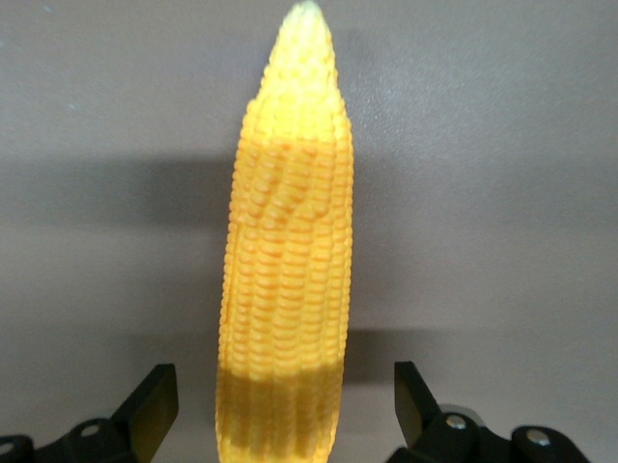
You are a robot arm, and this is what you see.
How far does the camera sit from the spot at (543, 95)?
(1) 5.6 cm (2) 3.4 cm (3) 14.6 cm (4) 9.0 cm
3
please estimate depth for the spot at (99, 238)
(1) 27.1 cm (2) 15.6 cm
2
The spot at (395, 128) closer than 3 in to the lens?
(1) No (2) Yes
1
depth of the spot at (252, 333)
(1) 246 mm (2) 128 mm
2
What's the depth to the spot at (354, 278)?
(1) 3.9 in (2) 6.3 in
2
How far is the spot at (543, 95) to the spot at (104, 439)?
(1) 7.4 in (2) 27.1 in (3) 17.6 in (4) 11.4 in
1
